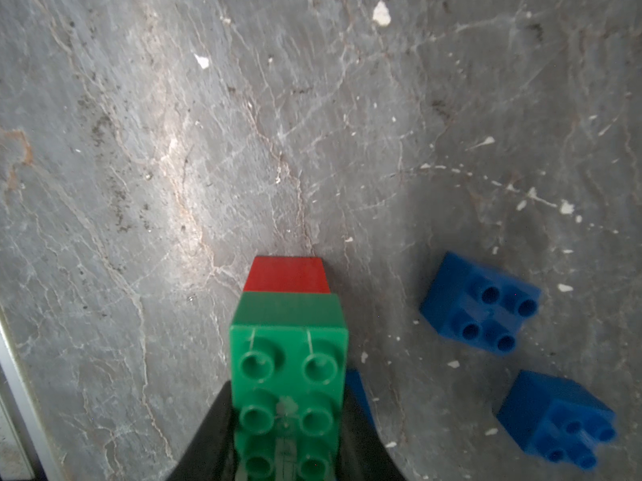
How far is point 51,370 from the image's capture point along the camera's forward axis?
132 millimetres

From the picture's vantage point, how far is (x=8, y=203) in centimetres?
11.0

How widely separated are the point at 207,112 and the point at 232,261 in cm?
6.3

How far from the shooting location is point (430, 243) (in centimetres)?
13.4

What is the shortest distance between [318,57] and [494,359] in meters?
0.162

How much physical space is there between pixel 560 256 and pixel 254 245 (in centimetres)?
14.4

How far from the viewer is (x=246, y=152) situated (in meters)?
0.116

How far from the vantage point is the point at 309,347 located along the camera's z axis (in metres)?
0.069

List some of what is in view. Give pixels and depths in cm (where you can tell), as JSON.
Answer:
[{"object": "table", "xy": [105, 166], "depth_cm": 11.1}, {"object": "red brick", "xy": [287, 274]}, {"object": "long green brick", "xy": [289, 358], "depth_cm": 7.1}]

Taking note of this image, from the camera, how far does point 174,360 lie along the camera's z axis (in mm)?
137

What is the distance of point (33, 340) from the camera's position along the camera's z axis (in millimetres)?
127

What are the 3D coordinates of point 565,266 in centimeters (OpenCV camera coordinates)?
(11.4, 1.1, 14.3)

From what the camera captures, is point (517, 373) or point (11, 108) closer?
point (11, 108)

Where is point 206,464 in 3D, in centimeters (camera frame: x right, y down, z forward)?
(-2.7, 4.9, 6.0)

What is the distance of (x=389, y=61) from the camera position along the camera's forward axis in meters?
0.113

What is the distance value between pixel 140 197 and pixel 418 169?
126 millimetres

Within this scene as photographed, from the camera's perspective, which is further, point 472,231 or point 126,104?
point 472,231
